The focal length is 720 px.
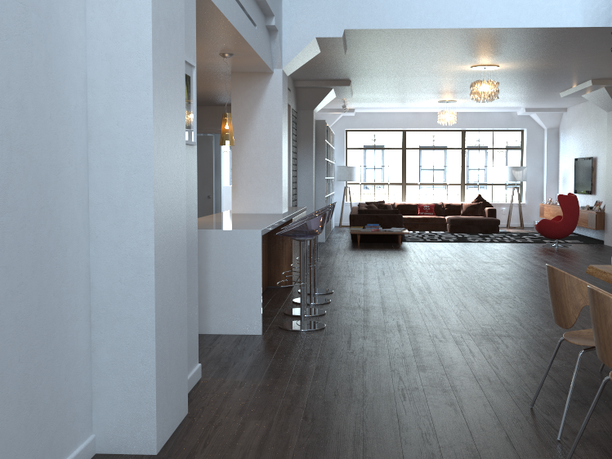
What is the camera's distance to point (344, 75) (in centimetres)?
1209

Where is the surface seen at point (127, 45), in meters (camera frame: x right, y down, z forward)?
(-0.80, -0.83, 3.27)

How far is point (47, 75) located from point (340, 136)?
16337 millimetres

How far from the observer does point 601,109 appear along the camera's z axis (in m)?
14.9

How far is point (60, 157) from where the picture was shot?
9.92ft

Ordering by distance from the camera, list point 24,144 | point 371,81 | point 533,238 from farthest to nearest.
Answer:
point 533,238 > point 371,81 > point 24,144

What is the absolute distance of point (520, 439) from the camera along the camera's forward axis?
355 cm

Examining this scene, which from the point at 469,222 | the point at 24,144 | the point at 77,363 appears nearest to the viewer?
the point at 24,144

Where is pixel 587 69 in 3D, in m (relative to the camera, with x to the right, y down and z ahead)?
(4.45, -2.52, 11.29)

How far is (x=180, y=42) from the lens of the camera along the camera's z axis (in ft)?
12.4

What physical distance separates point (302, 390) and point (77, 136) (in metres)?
2.07

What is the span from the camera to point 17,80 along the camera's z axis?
104 inches

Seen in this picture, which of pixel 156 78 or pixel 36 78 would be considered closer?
pixel 36 78

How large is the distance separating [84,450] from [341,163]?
52.9 ft

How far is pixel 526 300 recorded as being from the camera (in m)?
7.58

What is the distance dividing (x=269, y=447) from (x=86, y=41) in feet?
6.78

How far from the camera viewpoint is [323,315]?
6.76 metres

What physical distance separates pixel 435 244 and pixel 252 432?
10.6 meters

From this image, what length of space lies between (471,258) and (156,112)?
886cm

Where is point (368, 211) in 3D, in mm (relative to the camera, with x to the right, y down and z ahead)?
(1263, -353, 14496)

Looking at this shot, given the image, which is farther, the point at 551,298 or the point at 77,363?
the point at 551,298

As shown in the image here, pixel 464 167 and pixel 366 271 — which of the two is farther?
pixel 464 167

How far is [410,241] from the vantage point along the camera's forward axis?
14.5 metres
